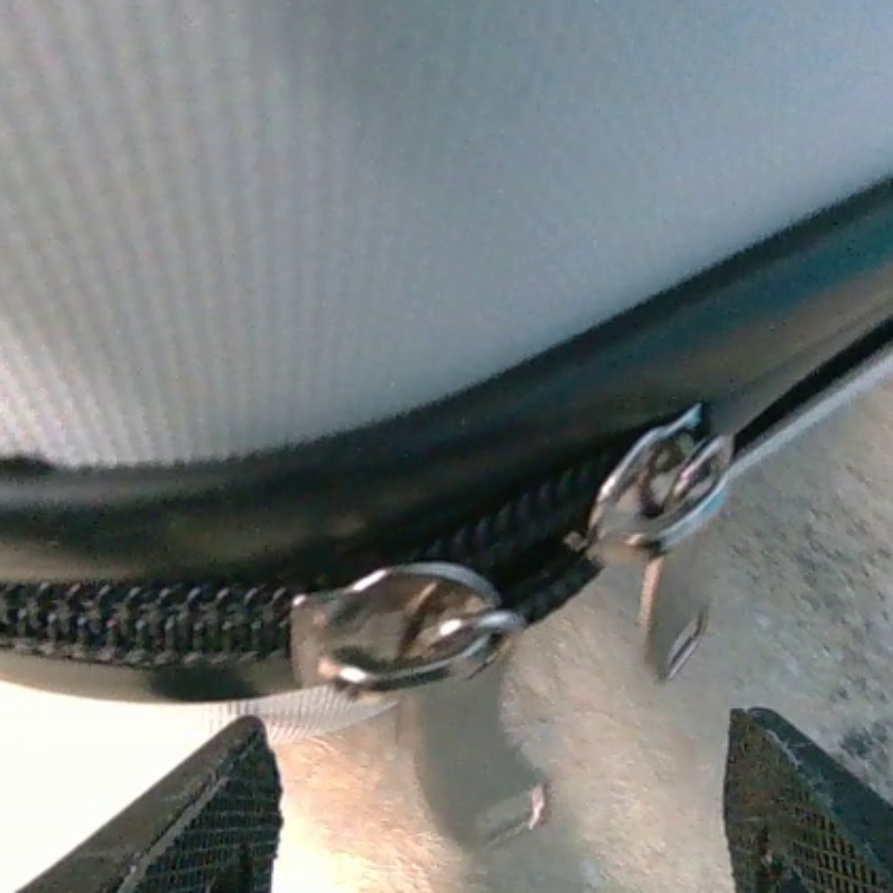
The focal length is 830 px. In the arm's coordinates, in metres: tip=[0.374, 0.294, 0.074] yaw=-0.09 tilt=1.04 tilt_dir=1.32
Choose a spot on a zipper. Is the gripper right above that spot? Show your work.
Zipper: at (66, 605)
Going straight down, the gripper lands at: (409, 828)
Error right in the picture ≈ -0.047 m
Error up in the picture ≈ 0.008 m
Picture right, in the arm's axes = (cos(yaw), sin(yaw)) = (cos(-0.09), sin(-0.09)) = (0.996, -0.090)
Picture up, in the arm's axes = (-sin(yaw), cos(yaw)) = (0.090, 0.996)
Move = error right × picture right + error up × picture up = -0.047 × (0.996, -0.090) + 0.008 × (0.090, 0.996) = (-0.046, 0.012) m
Target = tip + move = (0.374, 0.294) + (-0.046, 0.012) = (0.328, 0.306) m
Distance to move = √((-0.046)² + 0.012²) = 0.048 m
Lined up (within 0.02 m)? 0.048 ≥ 0.02, so no
